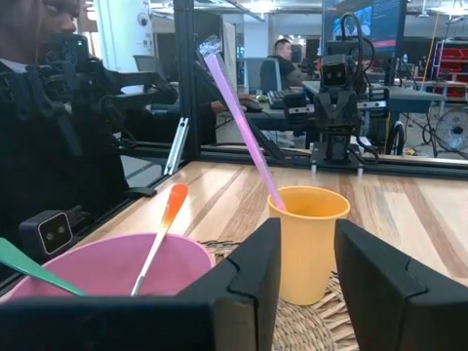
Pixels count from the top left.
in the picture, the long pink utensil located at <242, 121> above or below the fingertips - Above
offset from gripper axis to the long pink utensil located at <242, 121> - Left 3.7 cm, then up 1.5 cm
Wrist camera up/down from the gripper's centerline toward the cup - Down
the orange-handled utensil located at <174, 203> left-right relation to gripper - Left
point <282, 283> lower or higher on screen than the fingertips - Lower
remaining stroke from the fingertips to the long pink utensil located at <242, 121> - 12.4 cm
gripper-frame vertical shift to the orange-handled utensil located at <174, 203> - Down 8.2 cm
